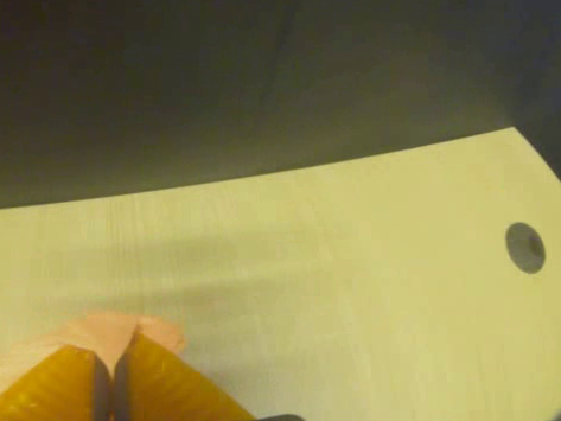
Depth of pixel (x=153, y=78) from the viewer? Approximately 0.191 m.
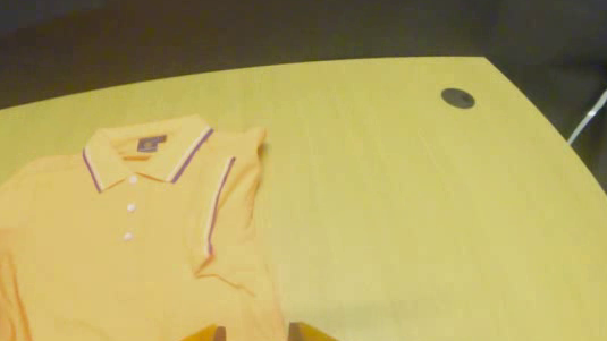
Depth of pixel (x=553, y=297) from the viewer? Approximately 0.273 m.
